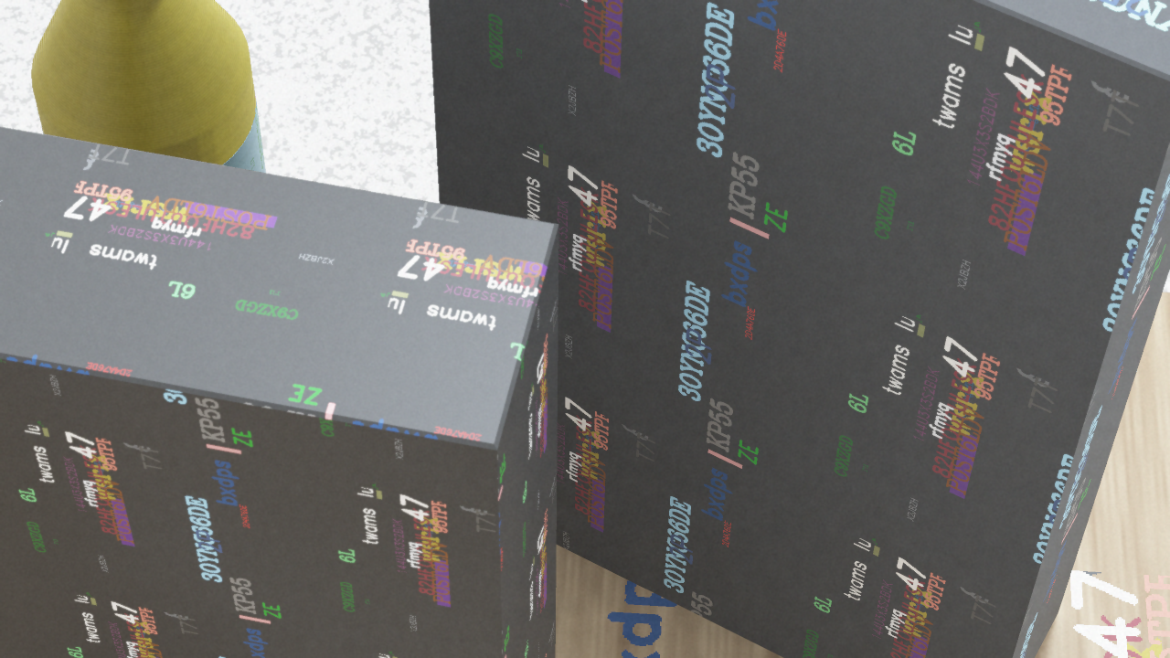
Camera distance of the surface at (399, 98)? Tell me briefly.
Maybe 72.0 in.
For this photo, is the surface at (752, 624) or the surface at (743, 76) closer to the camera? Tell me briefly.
The surface at (743, 76) is nearer.
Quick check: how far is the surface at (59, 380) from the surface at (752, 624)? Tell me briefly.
I'd say 13.1 in.
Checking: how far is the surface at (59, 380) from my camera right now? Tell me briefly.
19.8 in from the camera.
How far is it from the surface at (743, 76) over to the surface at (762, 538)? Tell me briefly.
Roughly 7.5 in in a straight line.
